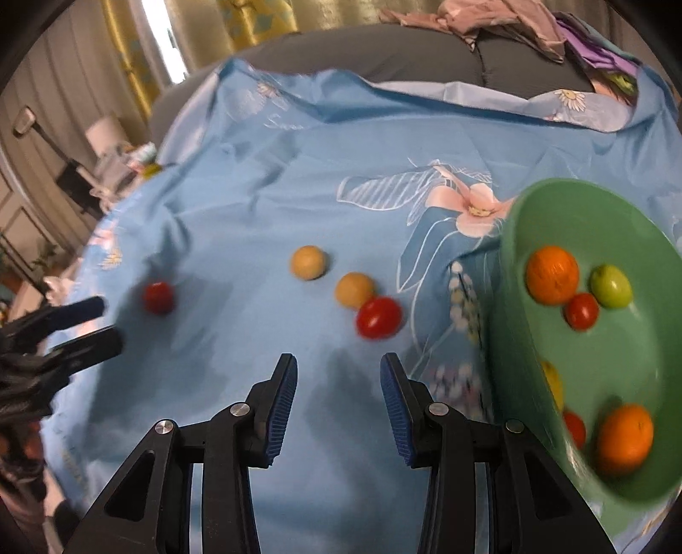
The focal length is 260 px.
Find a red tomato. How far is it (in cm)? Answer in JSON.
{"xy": [380, 316], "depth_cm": 15.3}
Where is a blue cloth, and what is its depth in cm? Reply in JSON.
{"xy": [351, 164], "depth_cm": 27.9}
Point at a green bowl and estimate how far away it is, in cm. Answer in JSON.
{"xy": [522, 327], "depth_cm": 7.6}
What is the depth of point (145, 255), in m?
0.219
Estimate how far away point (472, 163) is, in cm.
24.2
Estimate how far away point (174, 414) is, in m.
0.155
